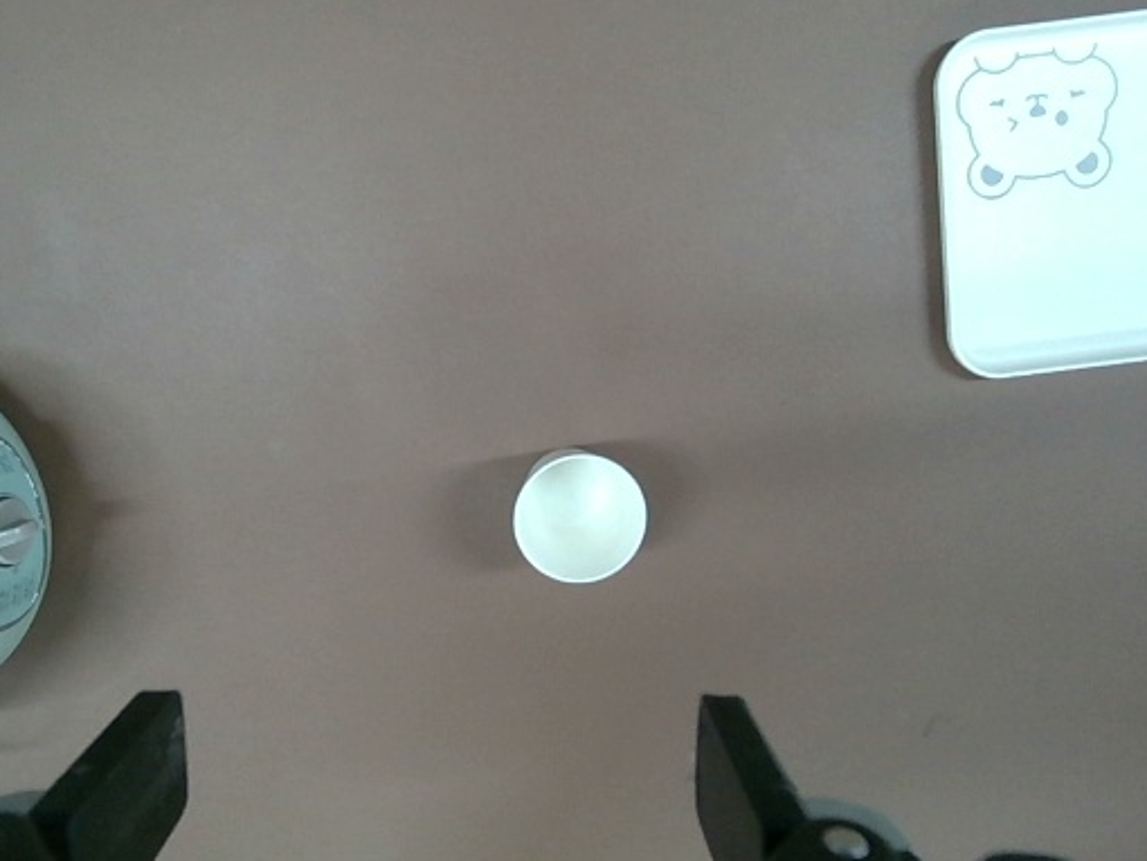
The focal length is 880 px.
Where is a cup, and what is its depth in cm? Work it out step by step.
Location: (581, 513)
Endpoints: (521, 488), (640, 548)
Apparent span = sqrt((640 - 521)^2 + (548 - 488)^2) = 133 px
Real span: about 8.0 cm
Depth = focal length * real span / apparent span = 880 * 8.0 / 133 = 52.9 cm
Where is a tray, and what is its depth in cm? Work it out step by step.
Location: (1069, 120)
Endpoints: (1068, 22), (1089, 365)
Apparent span = sqrt((1089 - 1068)^2 + (365 - 22)^2) = 344 px
Real span: about 22.1 cm
Depth = focal length * real span / apparent span = 880 * 22.1 / 344 = 56.5 cm
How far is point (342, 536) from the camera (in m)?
0.595
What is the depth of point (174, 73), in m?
0.555
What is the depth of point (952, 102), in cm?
55.5
